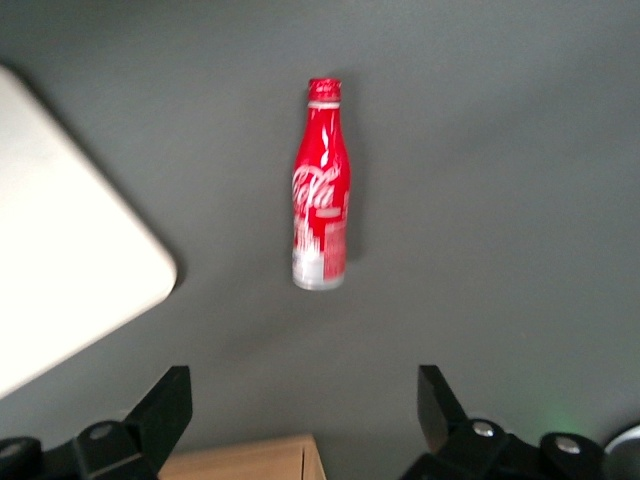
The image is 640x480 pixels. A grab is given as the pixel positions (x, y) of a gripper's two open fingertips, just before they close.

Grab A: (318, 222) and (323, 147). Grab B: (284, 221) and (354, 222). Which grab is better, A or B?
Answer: B

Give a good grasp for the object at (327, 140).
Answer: [[282, 185], [358, 187]]

